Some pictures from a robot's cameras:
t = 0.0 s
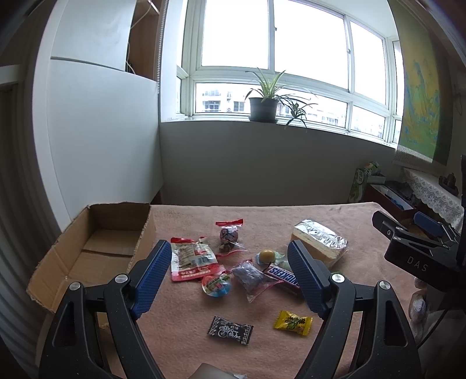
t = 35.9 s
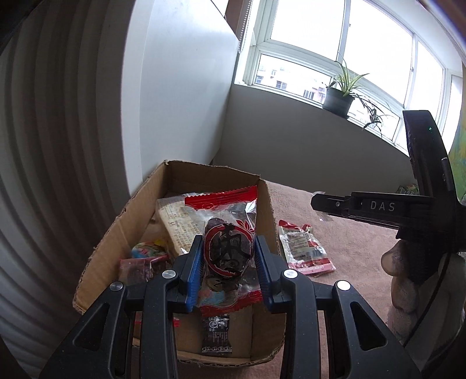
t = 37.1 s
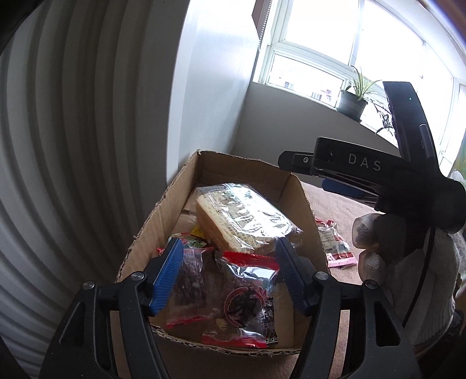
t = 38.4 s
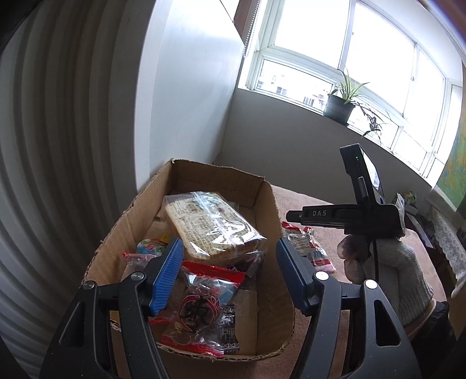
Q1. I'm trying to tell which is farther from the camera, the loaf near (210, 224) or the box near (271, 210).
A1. Looks like the box.

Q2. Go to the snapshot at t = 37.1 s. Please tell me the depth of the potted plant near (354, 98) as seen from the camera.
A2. The depth is 0.585 m.

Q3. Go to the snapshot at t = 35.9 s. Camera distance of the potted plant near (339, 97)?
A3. I'd say 0.609 m.

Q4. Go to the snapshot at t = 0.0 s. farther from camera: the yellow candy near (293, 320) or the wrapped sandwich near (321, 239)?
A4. The farther one is the wrapped sandwich.

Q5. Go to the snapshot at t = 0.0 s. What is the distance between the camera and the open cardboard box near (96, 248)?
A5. It's 0.271 m away.

